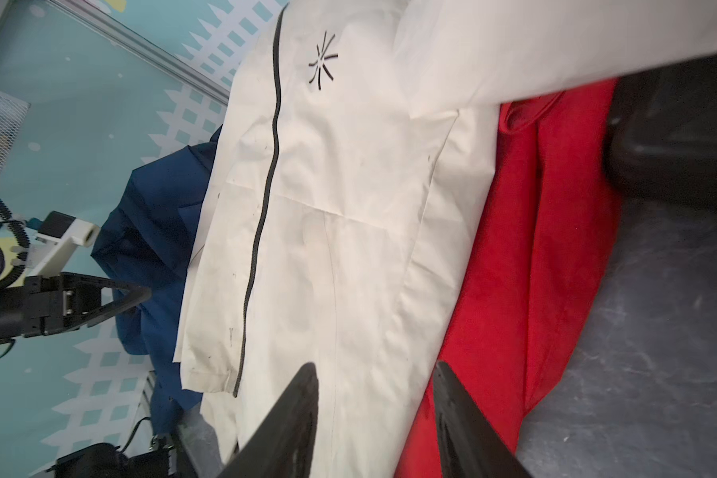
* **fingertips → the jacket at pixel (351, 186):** 157 millimeters.
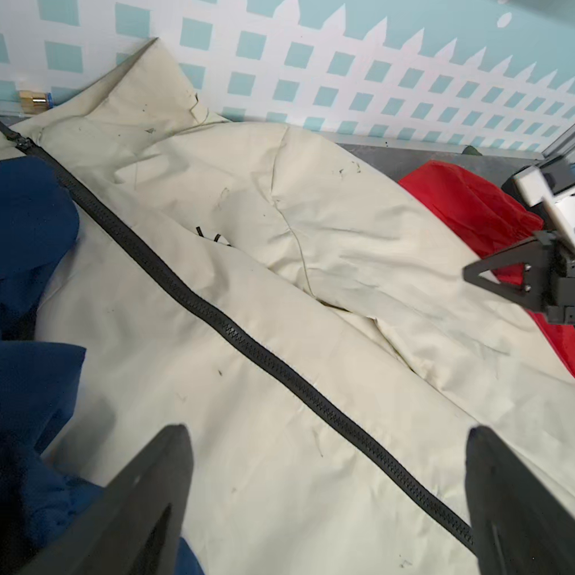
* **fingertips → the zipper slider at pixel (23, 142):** 385 millimeters.
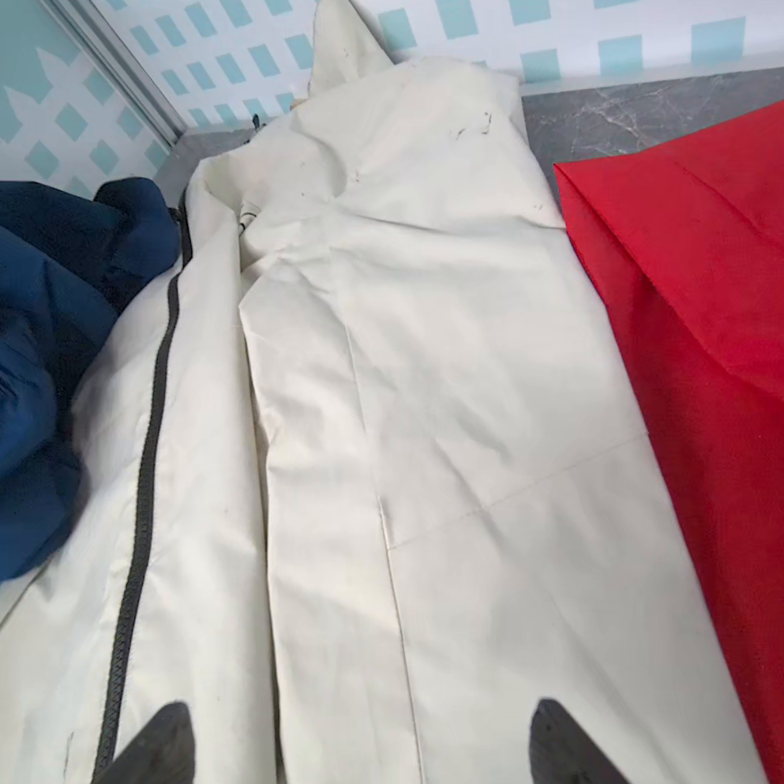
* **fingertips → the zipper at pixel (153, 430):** 258 millimeters.
